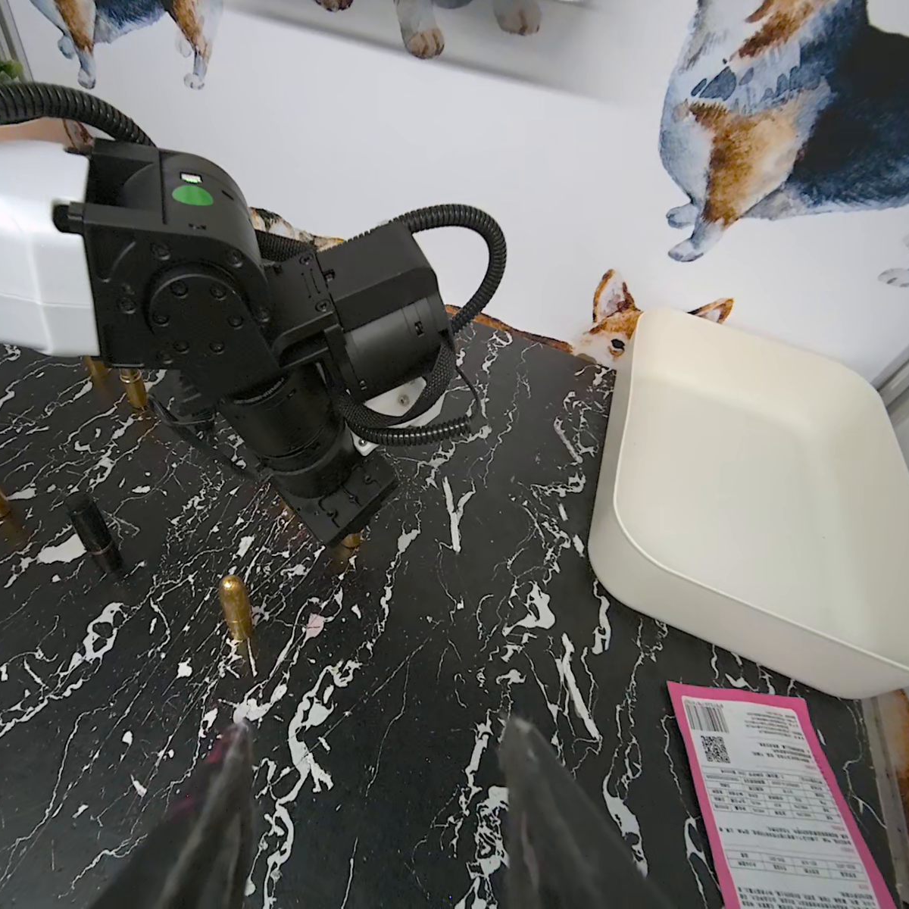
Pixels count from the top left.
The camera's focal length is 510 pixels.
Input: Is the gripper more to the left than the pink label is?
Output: Yes
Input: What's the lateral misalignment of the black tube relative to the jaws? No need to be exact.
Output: Left by 217 millimetres
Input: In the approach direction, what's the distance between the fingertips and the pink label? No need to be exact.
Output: About 156 millimetres
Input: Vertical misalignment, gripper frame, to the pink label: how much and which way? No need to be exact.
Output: Down by 267 millimetres
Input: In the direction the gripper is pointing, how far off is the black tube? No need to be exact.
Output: About 253 millimetres
